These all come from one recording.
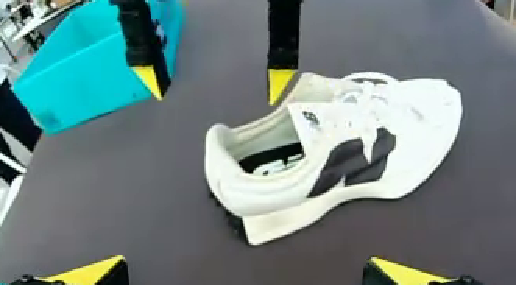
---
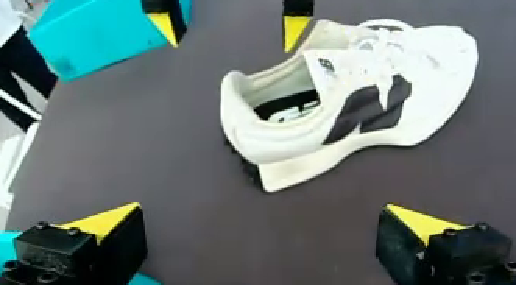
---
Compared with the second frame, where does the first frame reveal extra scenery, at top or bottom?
top
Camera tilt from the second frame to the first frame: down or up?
up
